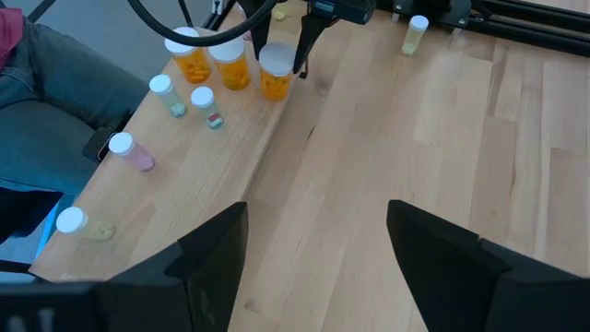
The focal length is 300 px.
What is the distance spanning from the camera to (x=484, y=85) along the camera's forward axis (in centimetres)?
47.5

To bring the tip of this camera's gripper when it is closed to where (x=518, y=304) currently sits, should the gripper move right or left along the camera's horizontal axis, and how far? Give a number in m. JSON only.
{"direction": "right", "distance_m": 0.030}

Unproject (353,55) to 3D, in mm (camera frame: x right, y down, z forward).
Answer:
(99, -184, 509)

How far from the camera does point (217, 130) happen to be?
408 mm

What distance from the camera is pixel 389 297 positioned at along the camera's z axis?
357 mm

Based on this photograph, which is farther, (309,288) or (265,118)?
(265,118)

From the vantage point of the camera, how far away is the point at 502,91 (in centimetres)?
46.9

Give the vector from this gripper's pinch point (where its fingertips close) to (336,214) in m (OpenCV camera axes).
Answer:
(0.044, 0.049, 0.291)

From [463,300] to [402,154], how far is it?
15.10 inches

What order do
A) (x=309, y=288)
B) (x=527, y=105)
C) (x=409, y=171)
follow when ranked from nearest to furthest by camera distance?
(x=309, y=288) < (x=409, y=171) < (x=527, y=105)

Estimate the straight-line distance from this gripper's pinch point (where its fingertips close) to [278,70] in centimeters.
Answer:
27.9

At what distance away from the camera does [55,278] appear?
338 millimetres

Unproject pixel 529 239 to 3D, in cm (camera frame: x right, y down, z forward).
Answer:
(29.8, 9.7, 37.6)

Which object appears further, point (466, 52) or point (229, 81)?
point (466, 52)

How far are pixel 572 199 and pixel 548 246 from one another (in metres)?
0.080

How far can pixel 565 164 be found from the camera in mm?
415

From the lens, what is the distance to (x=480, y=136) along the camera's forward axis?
1.437 ft

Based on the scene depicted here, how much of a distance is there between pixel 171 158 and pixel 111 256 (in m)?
0.136

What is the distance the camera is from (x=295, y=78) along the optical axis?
46.8cm

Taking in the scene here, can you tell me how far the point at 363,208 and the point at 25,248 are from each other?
4.656 feet

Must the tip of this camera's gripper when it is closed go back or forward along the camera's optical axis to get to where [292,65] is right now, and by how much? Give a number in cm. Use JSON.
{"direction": "forward", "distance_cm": 24.8}

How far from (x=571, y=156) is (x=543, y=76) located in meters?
0.144

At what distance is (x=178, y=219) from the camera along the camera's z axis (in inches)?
14.12

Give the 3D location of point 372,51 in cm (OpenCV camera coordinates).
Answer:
(13.3, -19.4, 51.2)

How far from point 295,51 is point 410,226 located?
1.036 feet

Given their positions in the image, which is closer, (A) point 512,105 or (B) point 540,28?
(A) point 512,105

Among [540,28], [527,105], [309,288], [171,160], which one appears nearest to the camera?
[309,288]
